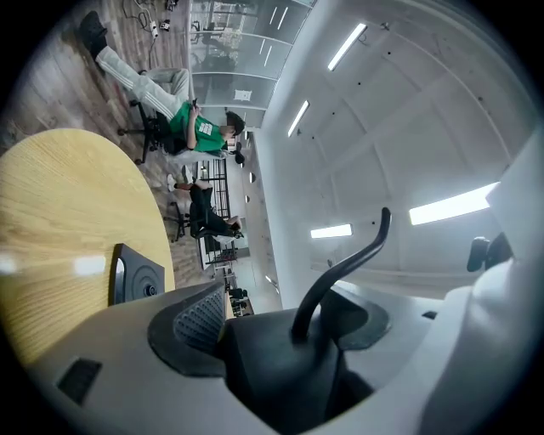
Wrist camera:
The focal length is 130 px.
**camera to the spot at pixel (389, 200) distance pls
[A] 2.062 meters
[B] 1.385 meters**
A

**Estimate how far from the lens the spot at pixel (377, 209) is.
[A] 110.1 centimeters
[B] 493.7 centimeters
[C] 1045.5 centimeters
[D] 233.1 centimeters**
D

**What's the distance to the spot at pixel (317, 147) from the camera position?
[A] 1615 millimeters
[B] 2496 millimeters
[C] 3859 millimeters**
C

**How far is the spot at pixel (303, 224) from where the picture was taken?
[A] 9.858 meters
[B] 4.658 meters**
B

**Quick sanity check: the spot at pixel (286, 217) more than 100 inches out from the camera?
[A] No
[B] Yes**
B

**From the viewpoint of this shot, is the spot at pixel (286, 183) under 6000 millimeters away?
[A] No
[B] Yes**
B

